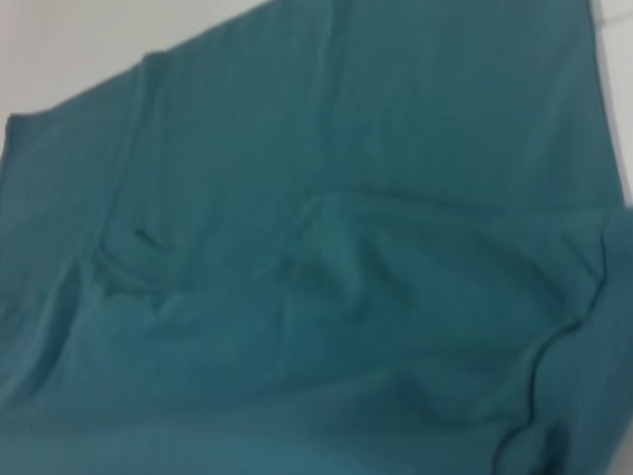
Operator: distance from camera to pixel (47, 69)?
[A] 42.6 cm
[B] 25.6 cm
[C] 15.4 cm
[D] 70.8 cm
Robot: D
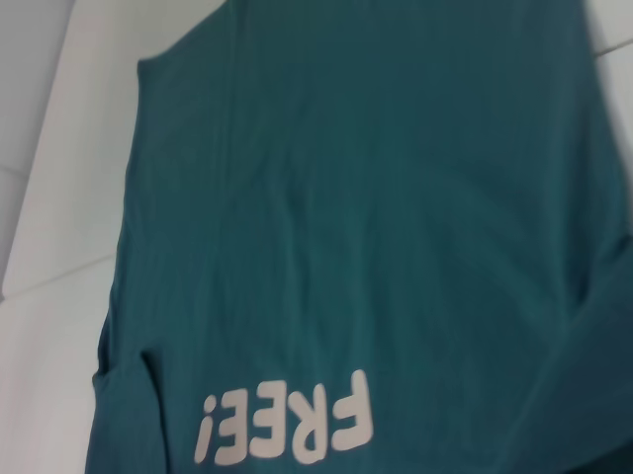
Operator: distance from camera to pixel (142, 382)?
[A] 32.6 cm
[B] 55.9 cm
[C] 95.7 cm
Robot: B
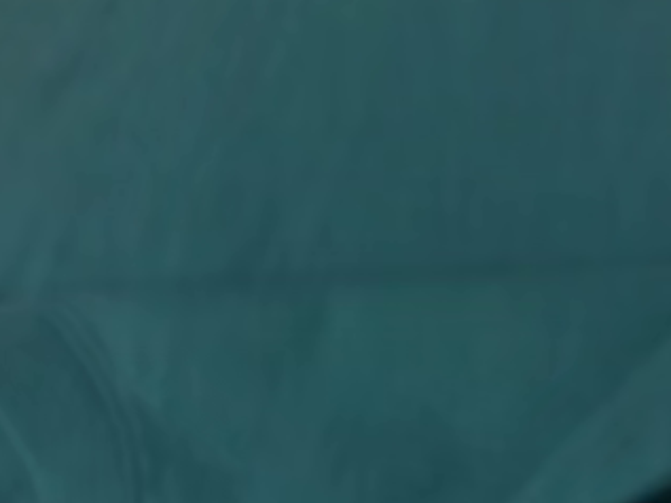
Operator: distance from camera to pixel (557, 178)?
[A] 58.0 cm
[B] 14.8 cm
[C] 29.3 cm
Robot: C
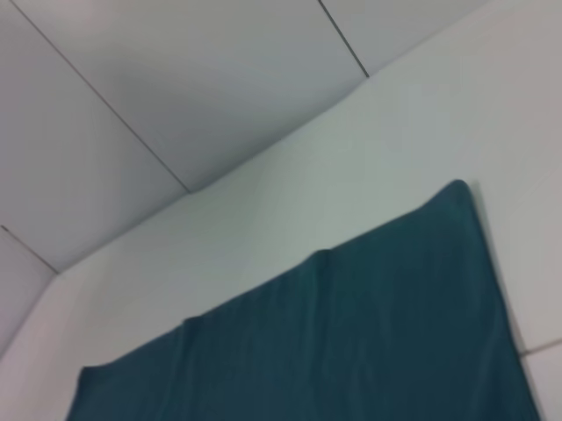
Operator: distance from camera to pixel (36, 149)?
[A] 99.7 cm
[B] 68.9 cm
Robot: A
